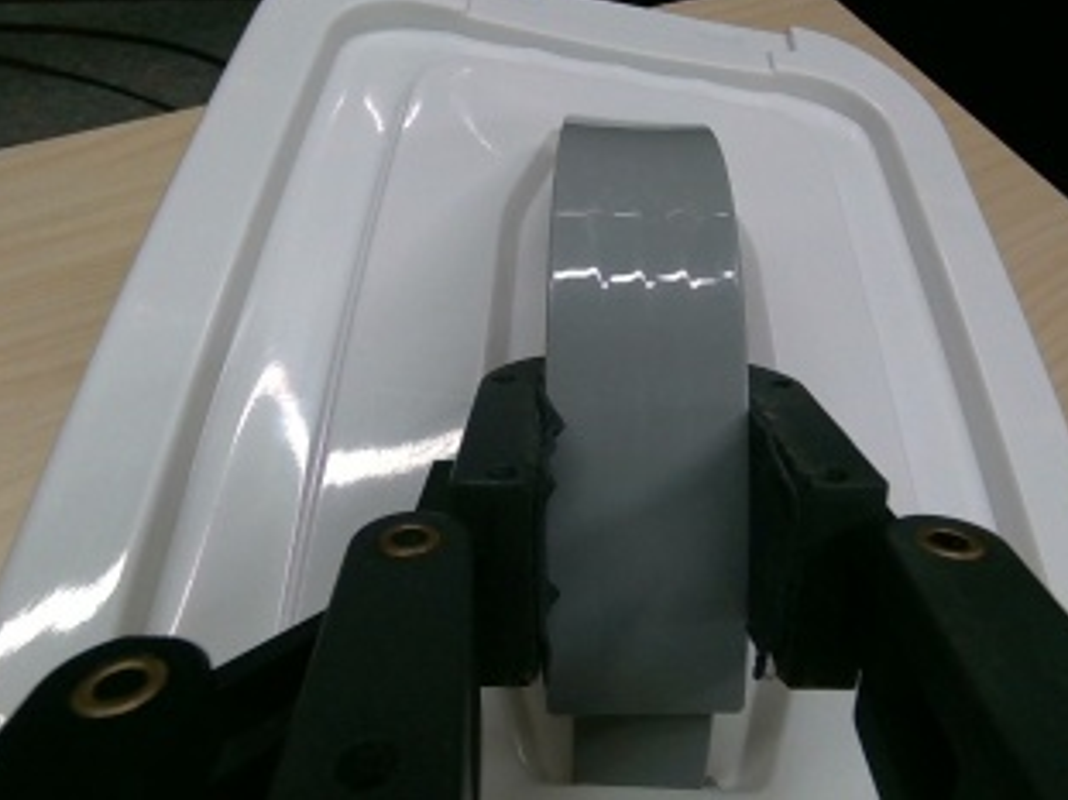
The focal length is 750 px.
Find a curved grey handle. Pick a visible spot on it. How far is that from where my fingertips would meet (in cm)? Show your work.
Where the fingertips would meet: pixel (637, 437), depth ≈ 11.4 cm
Curved grey handle: pixel (643, 441), depth ≈ 9.6 cm
Forward = object depth − fingertip depth = 9.6 − 11.4 = -1.8 cm
Right of the fingertips ≈ -0.1 cm
Down from the fingertips ≈ -0.1 cm
Straight-line distance = √(forward² + right² + down²) = √((-1.8)² + (-0.1)² + (-0.1)²) = 1.8 cm
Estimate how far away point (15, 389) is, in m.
0.24
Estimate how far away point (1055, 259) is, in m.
0.39
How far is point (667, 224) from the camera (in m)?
0.12
